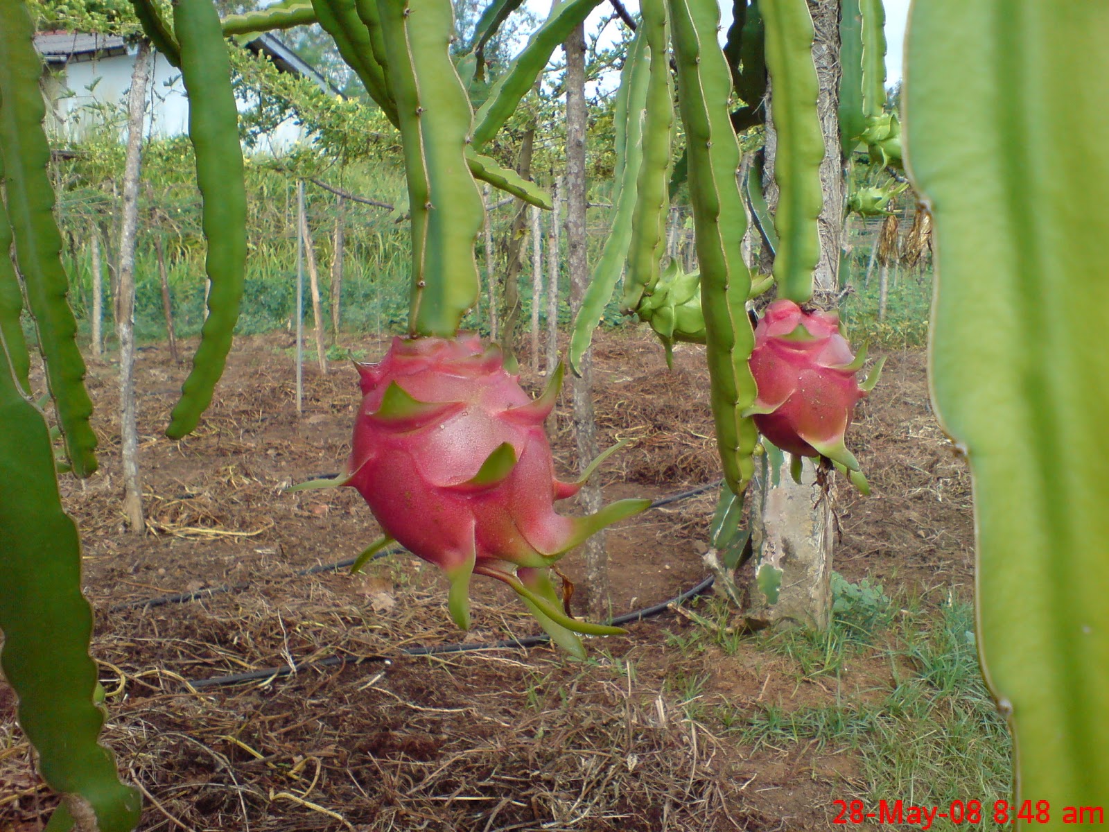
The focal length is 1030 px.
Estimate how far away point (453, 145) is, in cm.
144.2
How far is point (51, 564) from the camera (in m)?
1.397
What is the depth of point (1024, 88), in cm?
125.5
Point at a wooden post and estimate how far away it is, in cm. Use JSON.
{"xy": [577, 295], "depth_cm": 318.1}
